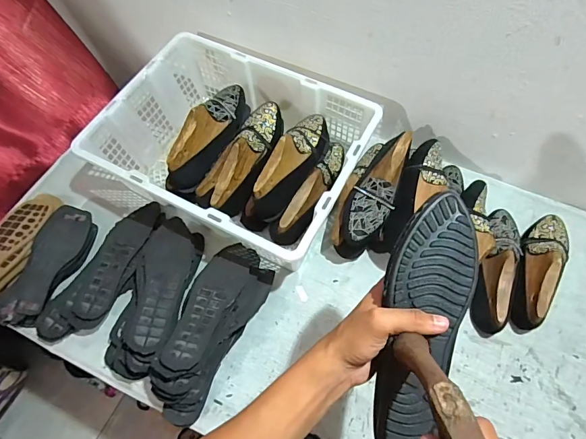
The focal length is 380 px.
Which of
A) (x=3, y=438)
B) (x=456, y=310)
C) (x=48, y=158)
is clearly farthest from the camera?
(x=3, y=438)

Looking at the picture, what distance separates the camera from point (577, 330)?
2.137 ft

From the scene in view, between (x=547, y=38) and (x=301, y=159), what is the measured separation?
41.6 centimetres

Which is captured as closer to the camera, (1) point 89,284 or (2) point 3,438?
(1) point 89,284

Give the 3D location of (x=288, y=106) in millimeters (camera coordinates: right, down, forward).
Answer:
(-9, -243, 819)

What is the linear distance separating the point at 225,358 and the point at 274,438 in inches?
13.99

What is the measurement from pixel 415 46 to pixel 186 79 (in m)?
0.51

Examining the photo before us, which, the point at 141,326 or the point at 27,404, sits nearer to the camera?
the point at 141,326

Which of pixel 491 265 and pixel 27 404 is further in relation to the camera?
pixel 27 404

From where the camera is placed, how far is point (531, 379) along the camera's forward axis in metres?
0.63

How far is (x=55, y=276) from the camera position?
2.356 ft

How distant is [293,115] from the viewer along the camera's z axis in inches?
32.47

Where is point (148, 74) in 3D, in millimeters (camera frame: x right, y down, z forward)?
(-287, -289, 774)

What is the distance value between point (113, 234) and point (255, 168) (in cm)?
30.5

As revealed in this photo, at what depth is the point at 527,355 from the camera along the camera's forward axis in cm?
64.4

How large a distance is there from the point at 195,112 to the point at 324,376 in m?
0.53

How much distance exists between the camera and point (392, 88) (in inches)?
28.04

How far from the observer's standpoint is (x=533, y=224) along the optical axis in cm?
72.2

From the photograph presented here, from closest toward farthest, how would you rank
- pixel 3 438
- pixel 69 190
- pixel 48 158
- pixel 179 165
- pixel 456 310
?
pixel 456 310 → pixel 179 165 → pixel 69 190 → pixel 48 158 → pixel 3 438

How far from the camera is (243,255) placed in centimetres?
70.3

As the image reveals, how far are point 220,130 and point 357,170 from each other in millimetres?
274

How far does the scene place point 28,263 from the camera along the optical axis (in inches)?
29.02

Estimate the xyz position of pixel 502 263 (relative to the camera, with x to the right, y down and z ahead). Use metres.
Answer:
(0.368, 0.077, 0.646)
